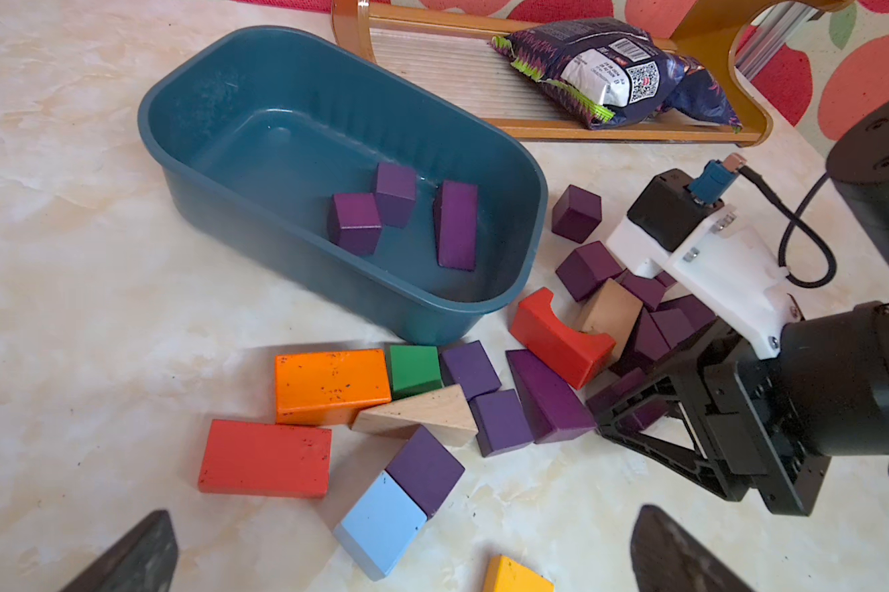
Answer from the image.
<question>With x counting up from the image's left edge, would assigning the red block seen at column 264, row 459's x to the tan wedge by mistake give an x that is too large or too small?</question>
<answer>too small</answer>
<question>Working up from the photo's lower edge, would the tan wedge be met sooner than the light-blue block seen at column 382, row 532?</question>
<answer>no</answer>
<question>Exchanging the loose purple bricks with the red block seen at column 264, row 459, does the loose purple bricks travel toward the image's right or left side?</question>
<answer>left</answer>
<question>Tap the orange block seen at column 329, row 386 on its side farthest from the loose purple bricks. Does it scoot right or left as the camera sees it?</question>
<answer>right</answer>
